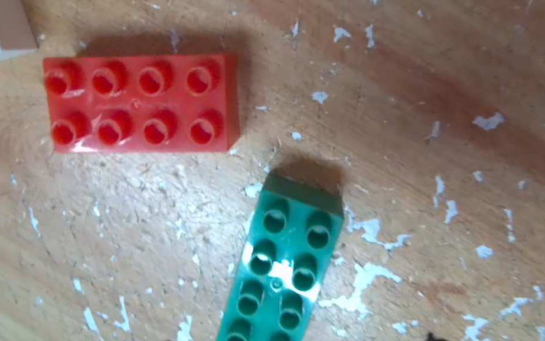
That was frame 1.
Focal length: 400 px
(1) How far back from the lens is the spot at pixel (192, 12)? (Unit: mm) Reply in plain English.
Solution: 146 millimetres.
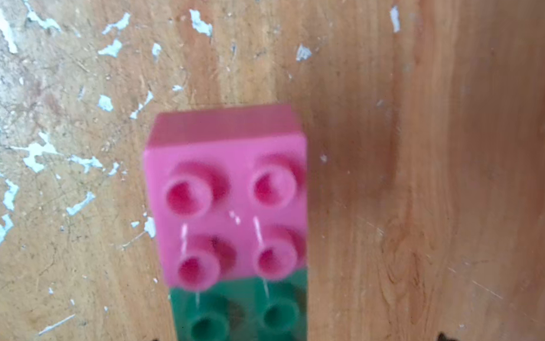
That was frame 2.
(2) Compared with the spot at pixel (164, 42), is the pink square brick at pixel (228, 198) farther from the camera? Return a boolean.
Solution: False
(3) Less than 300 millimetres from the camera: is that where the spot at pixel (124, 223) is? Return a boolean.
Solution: True
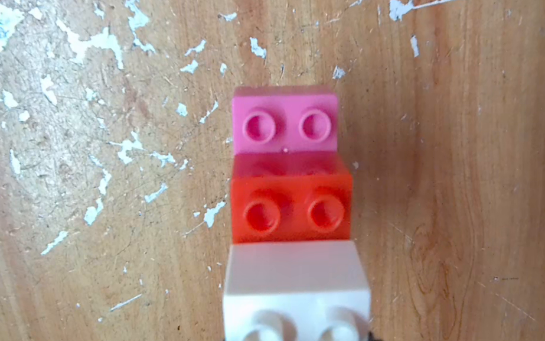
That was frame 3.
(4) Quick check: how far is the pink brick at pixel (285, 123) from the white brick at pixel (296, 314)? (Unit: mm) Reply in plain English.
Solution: ~50 millimetres
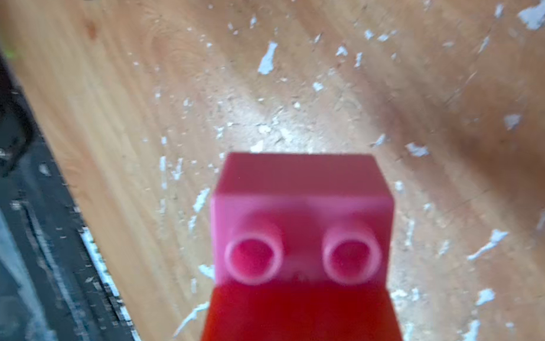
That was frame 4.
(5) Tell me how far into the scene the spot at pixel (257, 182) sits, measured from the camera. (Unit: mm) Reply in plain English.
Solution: 82 millimetres from the camera.
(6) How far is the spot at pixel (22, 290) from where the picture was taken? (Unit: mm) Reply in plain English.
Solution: It's roughly 442 millimetres from the lens.
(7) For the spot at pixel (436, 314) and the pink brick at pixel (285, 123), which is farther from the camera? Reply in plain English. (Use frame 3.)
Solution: Looks like the spot at pixel (436, 314).
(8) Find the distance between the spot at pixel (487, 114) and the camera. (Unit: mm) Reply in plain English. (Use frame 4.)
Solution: Around 177 millimetres.
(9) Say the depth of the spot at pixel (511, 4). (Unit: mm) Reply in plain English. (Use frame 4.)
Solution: Close to 165 millimetres.
